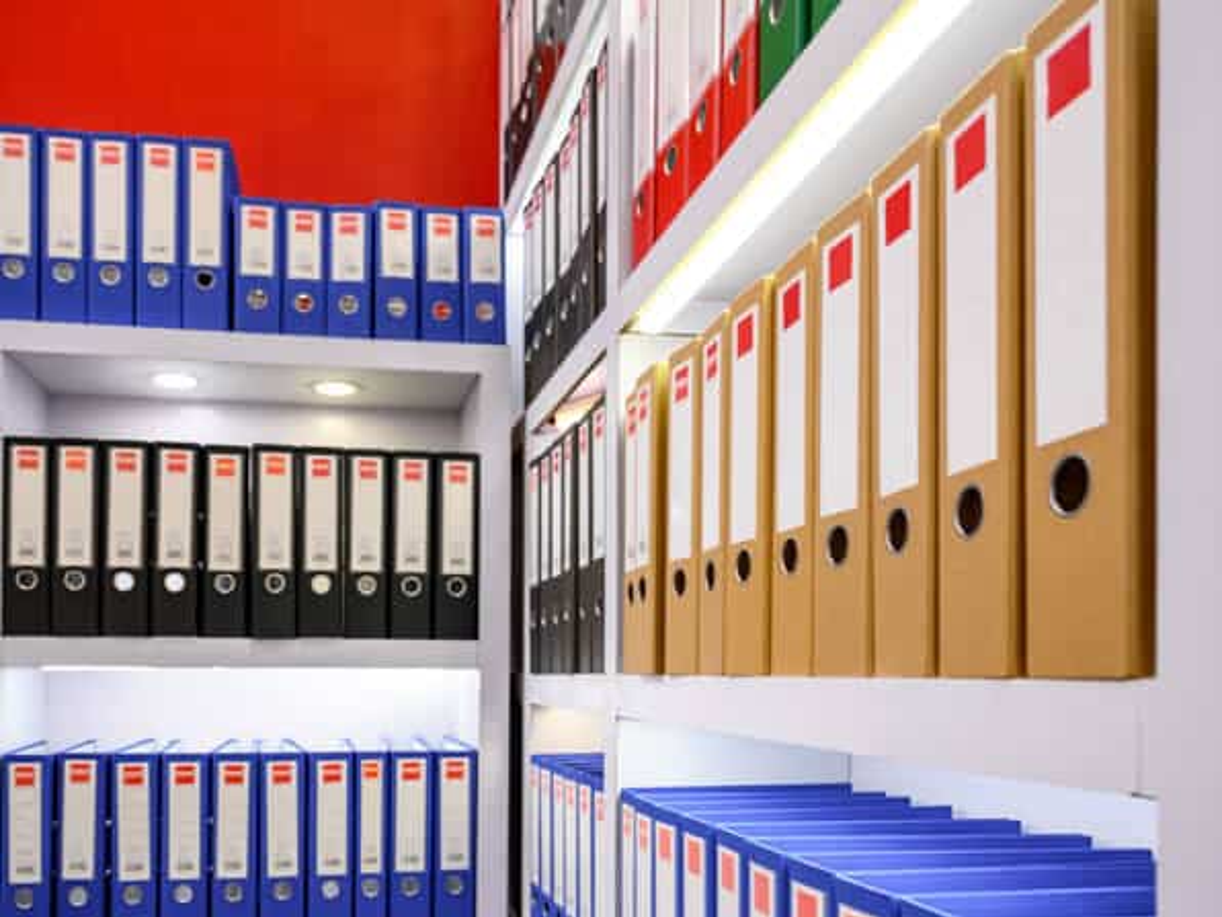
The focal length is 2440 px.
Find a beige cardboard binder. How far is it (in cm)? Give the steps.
Location: (981, 378)
Endpoints: (981, 673), (1011, 52)
Size in the image = √((1011 − 981)² + (673 − 52)²) = 622 px
Real size ≈ 33.8 cm
Depth = focal length × real size / size in the image = 2440 × 33.8 / 622 = 132.6 cm
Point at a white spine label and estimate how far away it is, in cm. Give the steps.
Location: (972, 292)
Endpoints: (964, 468), (985, 103)
Size in the image = √((985 − 964)² + (468 − 103)²) = 366 px
Real size ≈ 20.1 cm
Depth = focal length × real size / size in the image = 2440 × 20.1 / 366 = 134.0 cm
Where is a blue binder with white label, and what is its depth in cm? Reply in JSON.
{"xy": [80, 848], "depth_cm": 339.0}
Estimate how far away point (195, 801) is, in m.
3.425
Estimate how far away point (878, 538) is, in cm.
148.4
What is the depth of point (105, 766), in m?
3.399
